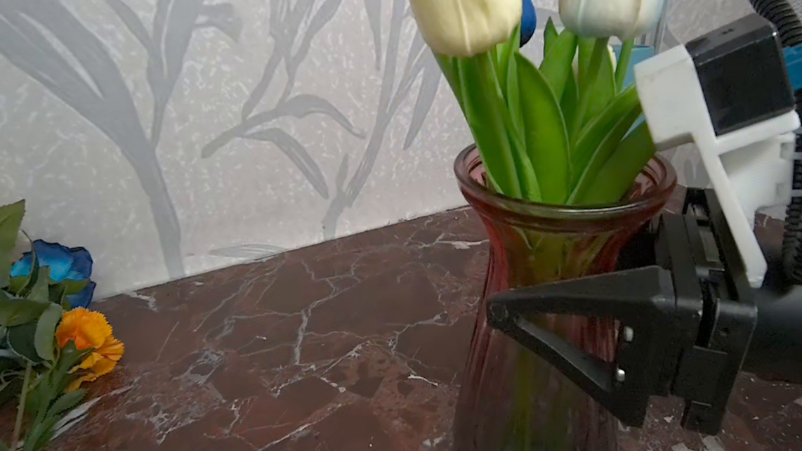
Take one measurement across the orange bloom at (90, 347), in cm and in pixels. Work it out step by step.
True size ≈ 5.9 cm
Endpoints: (81, 308), (98, 377)
Size in the image = √((98 − 81)² + (377 − 308)²) = 71 px
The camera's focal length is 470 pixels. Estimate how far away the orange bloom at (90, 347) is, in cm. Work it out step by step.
Depth = focal length × true size ÷ size in the image = 470 × 5.9 ÷ 71 = 39.1 cm
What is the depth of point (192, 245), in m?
0.608
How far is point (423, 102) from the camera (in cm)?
70.3
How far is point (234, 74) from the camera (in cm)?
56.7
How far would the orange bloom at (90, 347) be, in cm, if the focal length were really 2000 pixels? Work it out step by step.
Depth = focal length × true size ÷ size in the image = 2000 × 5.9 ÷ 71 = 166.2 cm
